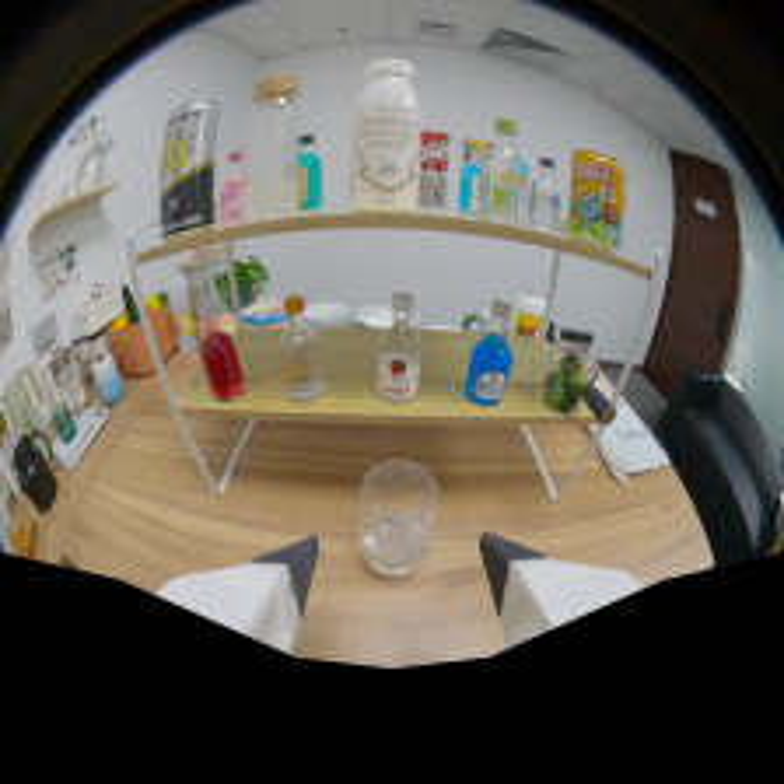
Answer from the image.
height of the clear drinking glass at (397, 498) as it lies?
13.4 cm
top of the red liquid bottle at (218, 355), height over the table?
22.4 cm
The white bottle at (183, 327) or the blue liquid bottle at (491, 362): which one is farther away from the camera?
the white bottle
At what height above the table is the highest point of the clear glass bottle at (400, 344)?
25.4 cm
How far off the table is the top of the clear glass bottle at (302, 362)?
25.0 cm
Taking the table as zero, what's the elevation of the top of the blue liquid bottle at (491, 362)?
24.9 cm
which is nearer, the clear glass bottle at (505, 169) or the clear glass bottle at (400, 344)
the clear glass bottle at (505, 169)
